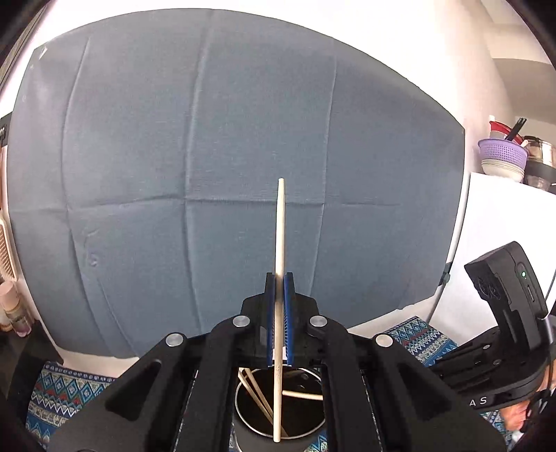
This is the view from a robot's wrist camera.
Input: Where along the depth axis is the grey-blue fabric backdrop at (x=208, y=156), counting from the camera in centimeters? No need to be exact. Number only.
Output: 25
Input: Would you say the point at (x=178, y=197) is behind the point at (x=267, y=311), depth-wise, from the camera's view?
Output: Yes
Input: is the point at (x=335, y=110) further away than 50 centimeters from cam
Output: No
Input: Compute the depth difference, the point at (x=270, y=219) minus the point at (x=133, y=132). (in centimeters) No need to be exact. Number only.
Output: 10
Input: what is distance of the point at (x=392, y=244) to the camera
(in centimeters) No need to be exact. Number only.
Output: 43
Input: Between the point at (x=335, y=110) and the grey-blue fabric backdrop at (x=208, y=156), how far is it in centimeters? No need to be exact. Number only.
Output: 21
Input: Calculate the distance from the point at (x=133, y=132) to the point at (x=270, y=219). (in centimeters) No need to be exact. Number only.
Output: 23
